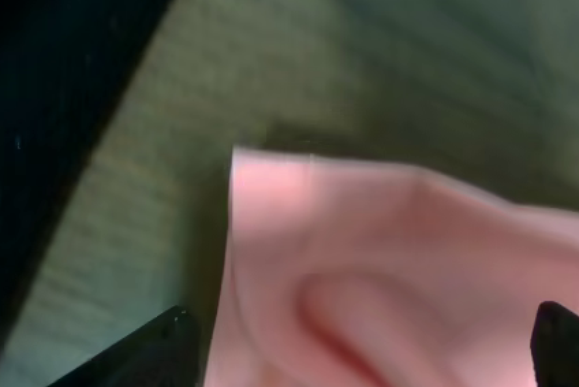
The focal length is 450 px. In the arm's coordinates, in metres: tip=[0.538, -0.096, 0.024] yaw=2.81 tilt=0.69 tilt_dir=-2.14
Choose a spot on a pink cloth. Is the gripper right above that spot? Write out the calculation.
Pink cloth: at (395, 271)
Spot straight below the gripper: (334, 313)
Error right in the picture ≈ 0.018 m
Error up in the picture ≈ 0.012 m
Picture right, in the arm's axes = (cos(yaw), sin(yaw)) = (cos(2.81), sin(2.81)) = (-0.946, 0.326)
Picture up, in the arm's axes = (-sin(yaw), cos(yaw)) = (-0.326, -0.946)
Move = error right * picture right + error up * picture up = 0.018 * (-0.946, 0.326) + 0.012 * (-0.326, -0.946) = (-0.021, -0.005) m
Target = tip + move = (0.538, -0.096) + (-0.021, -0.005) = (0.517, -0.101) m
Length of the move = sqrt((-0.021)^2 + (-0.005)^2) = 0.022 m
Lined up (within 0.02 m)? 0.022 >= 0.02, so no
